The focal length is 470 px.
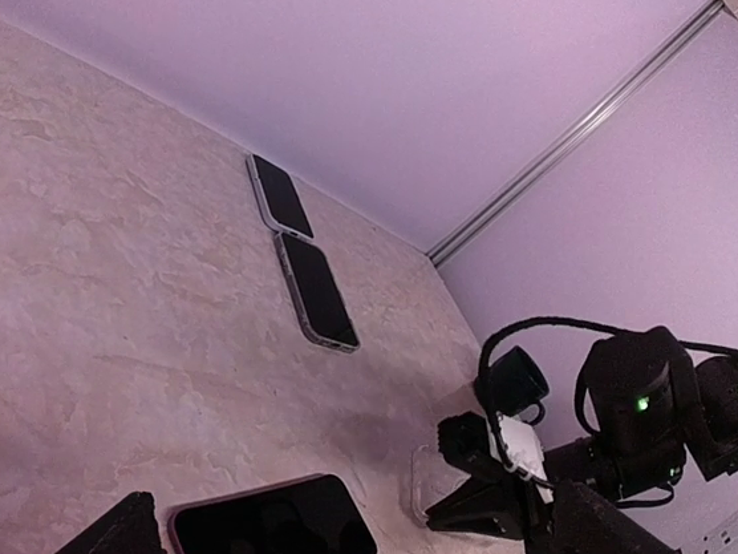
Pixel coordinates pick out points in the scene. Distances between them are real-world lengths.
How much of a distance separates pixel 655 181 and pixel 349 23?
63.8cm

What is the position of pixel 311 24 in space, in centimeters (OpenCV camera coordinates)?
(-7.6, -34.4, 57.3)

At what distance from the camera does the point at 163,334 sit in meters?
0.303

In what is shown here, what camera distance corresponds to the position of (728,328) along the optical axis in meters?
0.631

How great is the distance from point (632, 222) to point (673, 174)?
133 mm

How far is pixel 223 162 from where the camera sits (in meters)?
0.556

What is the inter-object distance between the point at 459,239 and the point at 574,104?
388mm

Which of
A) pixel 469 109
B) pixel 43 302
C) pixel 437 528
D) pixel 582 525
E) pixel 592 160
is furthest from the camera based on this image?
pixel 592 160

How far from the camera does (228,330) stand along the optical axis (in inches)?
14.19

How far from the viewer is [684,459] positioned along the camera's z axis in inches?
10.62

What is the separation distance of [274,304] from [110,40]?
15.88 inches

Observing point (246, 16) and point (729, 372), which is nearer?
point (729, 372)

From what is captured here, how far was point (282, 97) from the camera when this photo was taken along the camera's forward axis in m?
0.641

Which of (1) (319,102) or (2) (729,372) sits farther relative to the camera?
(1) (319,102)

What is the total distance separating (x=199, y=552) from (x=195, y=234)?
0.285m

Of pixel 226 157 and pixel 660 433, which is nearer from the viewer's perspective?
pixel 660 433

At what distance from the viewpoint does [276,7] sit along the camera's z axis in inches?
21.12

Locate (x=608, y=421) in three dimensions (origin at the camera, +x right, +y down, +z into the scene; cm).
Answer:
(16.7, 9.9, 28.6)

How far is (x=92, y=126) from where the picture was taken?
38.6cm

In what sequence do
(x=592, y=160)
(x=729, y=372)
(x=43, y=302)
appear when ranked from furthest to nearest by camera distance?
(x=592, y=160)
(x=729, y=372)
(x=43, y=302)

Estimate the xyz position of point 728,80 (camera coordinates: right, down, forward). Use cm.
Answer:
(75.3, -41.2, 71.9)

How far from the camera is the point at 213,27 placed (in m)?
0.524

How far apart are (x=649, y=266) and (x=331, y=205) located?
22.96 inches
